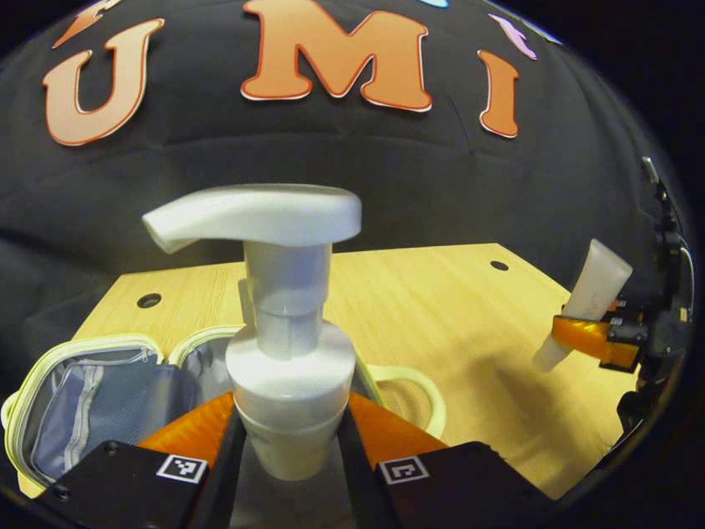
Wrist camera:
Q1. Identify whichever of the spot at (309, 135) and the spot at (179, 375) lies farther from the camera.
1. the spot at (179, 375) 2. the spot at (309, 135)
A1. 2

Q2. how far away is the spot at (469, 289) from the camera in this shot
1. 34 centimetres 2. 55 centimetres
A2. 2

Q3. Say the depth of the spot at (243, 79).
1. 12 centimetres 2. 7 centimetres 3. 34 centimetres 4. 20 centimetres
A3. 3

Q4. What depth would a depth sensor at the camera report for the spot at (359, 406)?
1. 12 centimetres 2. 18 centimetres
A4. 1

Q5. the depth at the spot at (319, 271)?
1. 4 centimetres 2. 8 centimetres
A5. 2

